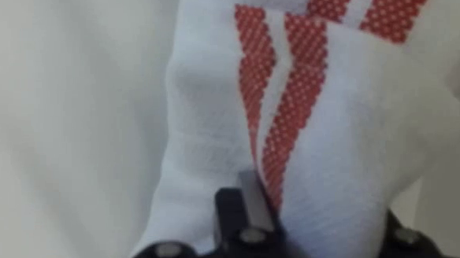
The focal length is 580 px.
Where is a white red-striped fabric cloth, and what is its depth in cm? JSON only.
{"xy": [347, 5], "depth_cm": 14.6}
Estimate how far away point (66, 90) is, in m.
0.20
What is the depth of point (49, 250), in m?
0.22
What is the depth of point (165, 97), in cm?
19.8
